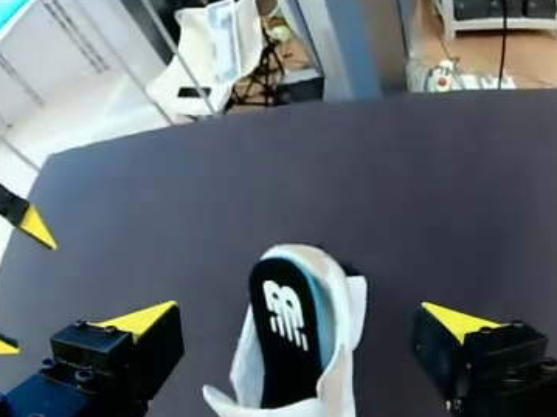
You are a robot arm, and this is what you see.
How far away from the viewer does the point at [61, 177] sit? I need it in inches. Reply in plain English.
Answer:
28.4 inches, roughly.
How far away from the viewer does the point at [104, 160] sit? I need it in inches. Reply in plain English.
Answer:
25.9 inches, roughly.
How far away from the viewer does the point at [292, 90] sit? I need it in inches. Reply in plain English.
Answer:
50.4 inches, roughly.
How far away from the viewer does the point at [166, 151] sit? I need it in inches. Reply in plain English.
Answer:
22.8 inches, roughly.
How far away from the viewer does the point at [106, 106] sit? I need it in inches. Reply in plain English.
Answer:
103.4 inches, roughly.
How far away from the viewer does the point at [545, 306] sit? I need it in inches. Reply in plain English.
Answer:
9.4 inches, roughly.
